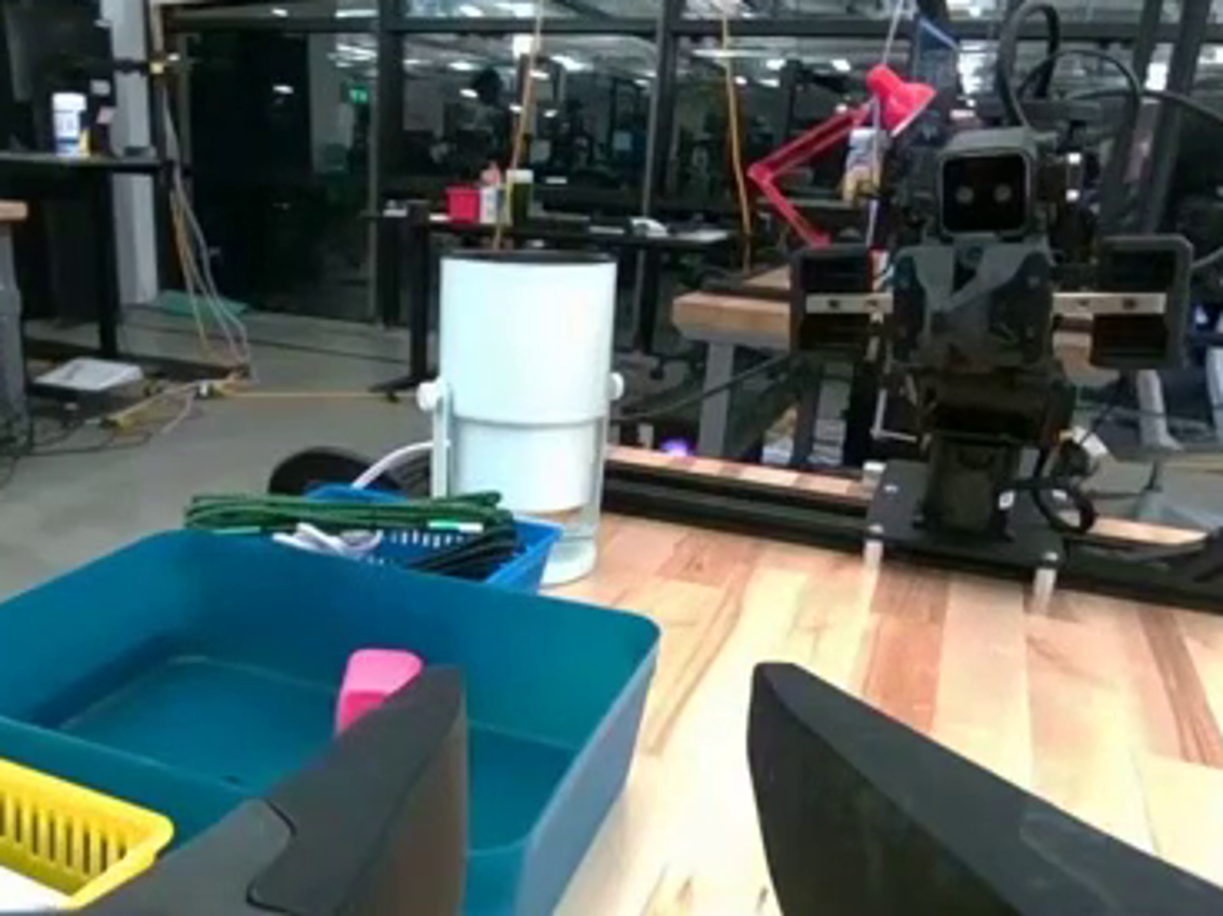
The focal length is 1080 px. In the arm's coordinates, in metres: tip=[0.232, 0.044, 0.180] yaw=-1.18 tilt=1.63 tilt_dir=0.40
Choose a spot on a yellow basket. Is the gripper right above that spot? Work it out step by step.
Yellow basket: at (21, 817)
Where the gripper would land: below the picture
Error right in the picture ≈ -0.160 m
Error up in the picture ≈ 0.200 m
Picture right, in the arm's axes = (cos(yaw), sin(yaw)) = (cos(-1.18), sin(-1.18)) = (0.381, -0.925)
Picture up, in the arm's axes = (-sin(yaw), cos(yaw)) = (0.925, 0.381)
Move = error right * picture right + error up * picture up = -0.160 * (0.381, -0.925) + 0.200 * (0.925, 0.381) = (0.124, 0.224) m
Goal = tip + move = (0.232, 0.044) + (0.124, 0.224) = (0.356, 0.268) m
Distance to move = sqrt(0.124^2 + 0.224^2) = 0.256 m
Lined up (within 0.02 m)? 0.256 >= 0.02, so no
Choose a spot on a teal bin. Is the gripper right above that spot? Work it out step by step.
Teal bin: at (148, 677)
Where the gripper would land: below the picture
Error right in the picture ≈ -0.179 m
Error up in the picture ≈ 0.370 m
Picture right, in the arm's axes = (cos(yaw), sin(yaw)) = (cos(-1.18), sin(-1.18)) = (0.381, -0.925)
Picture up, in the arm's axes = (-sin(yaw), cos(yaw)) = (0.925, 0.381)
Move = error right * picture right + error up * picture up = -0.179 * (0.381, -0.925) + 0.370 * (0.925, 0.381) = (0.274, 0.307) m
Goal = tip + move = (0.232, 0.044) + (0.274, 0.307) = (0.506, 0.351) m
Distance to move = sqrt(0.274^2 + 0.307^2) = 0.411 m
Lined up (within 0.02 m)? 0.411 >= 0.02, so no
